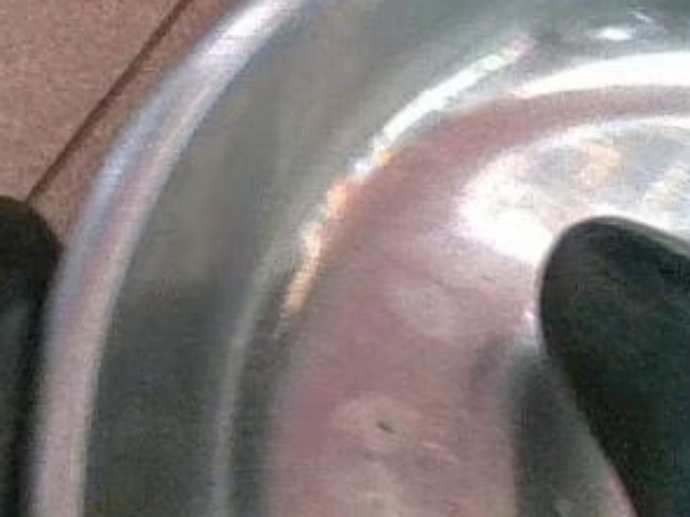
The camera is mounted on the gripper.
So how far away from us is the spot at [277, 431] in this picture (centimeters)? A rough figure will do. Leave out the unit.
11
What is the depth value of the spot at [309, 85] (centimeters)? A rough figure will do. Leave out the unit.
11
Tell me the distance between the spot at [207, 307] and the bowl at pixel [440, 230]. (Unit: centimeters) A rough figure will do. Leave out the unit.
3
